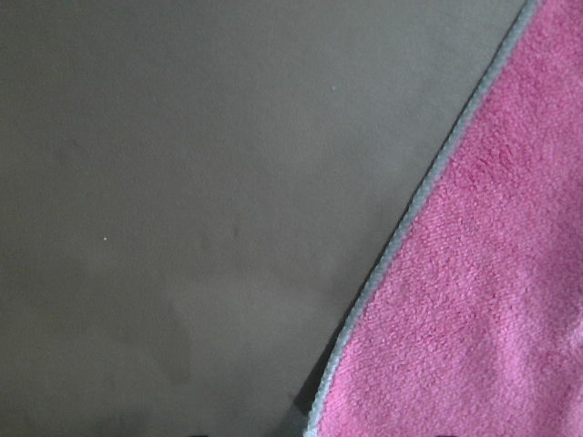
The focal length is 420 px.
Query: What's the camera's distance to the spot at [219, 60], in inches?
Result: 6.6 in
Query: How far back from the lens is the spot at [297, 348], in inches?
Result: 7.2 in
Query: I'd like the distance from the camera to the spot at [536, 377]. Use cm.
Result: 20.0 cm
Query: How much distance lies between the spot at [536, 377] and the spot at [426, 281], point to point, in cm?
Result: 7.4 cm
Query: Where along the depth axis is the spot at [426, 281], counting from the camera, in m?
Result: 0.189 m
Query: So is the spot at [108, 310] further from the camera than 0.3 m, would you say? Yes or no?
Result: no
